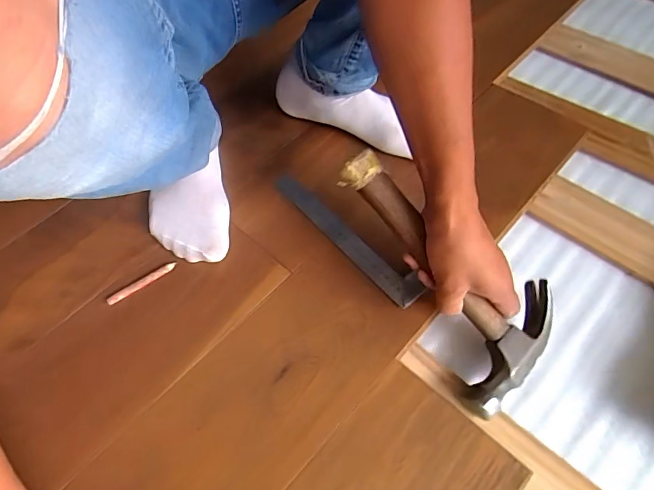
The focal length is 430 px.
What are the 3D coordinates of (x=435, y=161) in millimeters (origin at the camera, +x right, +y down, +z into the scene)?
(96, -75, 396)

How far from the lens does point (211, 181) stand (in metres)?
0.539

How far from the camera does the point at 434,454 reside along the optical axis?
41.3cm

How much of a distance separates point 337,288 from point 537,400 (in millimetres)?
236

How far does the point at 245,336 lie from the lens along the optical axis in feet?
1.577

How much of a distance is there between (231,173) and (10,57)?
1.487 ft

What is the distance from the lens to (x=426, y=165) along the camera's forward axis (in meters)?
0.408

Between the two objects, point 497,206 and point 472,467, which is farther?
point 497,206

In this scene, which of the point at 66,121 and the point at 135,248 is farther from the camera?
the point at 135,248

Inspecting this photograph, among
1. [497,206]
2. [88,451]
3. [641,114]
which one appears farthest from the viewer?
[641,114]

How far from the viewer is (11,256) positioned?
51.9 centimetres

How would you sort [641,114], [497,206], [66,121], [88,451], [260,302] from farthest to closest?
[641,114]
[497,206]
[260,302]
[88,451]
[66,121]

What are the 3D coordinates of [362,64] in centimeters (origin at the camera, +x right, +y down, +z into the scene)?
(4.1, -22.1, 53.4)

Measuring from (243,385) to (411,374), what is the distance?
17.5 centimetres

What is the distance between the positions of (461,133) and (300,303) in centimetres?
25.0

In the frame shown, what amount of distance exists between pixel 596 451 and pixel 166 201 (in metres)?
0.532

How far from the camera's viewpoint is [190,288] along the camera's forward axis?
1.651 feet

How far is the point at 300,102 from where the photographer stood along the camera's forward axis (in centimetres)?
60.0

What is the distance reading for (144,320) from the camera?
47.9 cm

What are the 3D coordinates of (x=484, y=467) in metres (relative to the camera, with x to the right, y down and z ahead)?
(0.143, 0.206, 0.413)

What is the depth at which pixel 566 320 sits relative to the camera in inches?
20.44

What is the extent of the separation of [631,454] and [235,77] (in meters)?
0.706

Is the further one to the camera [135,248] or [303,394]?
[135,248]
